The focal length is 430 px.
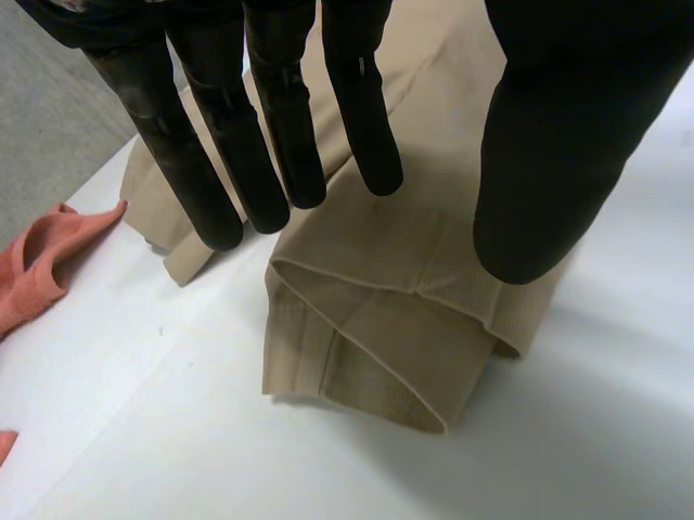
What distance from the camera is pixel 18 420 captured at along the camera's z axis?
0.909 feet

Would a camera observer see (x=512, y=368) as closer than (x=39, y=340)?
Yes

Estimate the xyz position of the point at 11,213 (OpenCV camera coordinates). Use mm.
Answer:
(-486, -72, 609)

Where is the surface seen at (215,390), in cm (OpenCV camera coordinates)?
(-6.3, 6.1, 20.2)

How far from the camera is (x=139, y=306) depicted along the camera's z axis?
0.951 ft

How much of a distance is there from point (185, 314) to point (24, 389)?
0.15 meters

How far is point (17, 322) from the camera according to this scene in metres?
0.36

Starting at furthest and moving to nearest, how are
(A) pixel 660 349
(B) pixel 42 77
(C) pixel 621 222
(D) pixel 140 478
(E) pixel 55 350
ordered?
(B) pixel 42 77
(E) pixel 55 350
(D) pixel 140 478
(C) pixel 621 222
(A) pixel 660 349

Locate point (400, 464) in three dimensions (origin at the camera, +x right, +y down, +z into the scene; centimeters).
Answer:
(1.7, 6.6, 13.9)

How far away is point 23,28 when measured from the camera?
570mm

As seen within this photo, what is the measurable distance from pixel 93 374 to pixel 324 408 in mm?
180

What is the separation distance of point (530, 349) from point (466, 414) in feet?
0.11

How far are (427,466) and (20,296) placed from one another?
0.38m

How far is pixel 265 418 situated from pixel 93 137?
64.7cm

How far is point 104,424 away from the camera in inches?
9.02

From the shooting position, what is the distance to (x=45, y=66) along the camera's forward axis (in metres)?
0.59

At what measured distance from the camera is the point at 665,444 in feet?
0.37

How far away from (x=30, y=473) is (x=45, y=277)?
0.581 ft

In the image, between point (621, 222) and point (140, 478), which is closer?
point (621, 222)

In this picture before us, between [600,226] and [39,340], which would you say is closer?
[600,226]

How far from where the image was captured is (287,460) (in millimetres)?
159

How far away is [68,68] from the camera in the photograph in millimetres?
609

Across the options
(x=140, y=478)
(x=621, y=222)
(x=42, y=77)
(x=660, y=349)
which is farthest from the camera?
(x=42, y=77)
